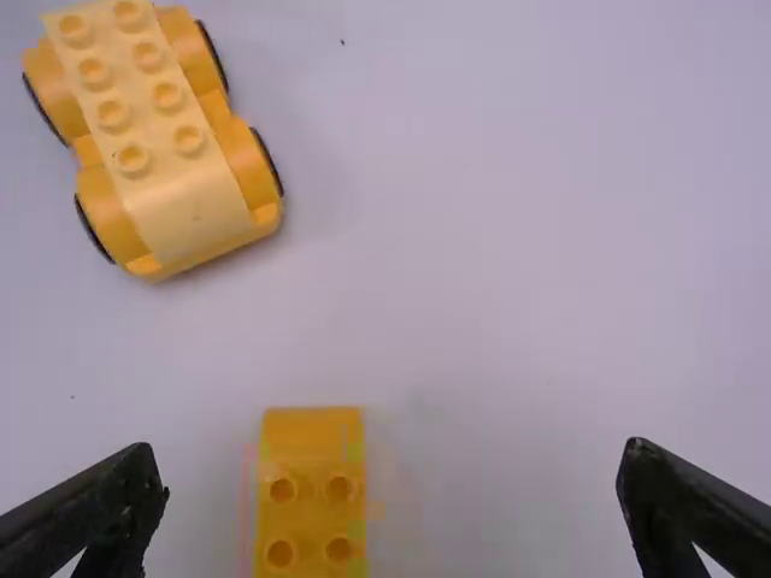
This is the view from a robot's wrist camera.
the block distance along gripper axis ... 24 mm
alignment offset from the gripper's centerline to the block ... 22 mm left, then 33 mm down
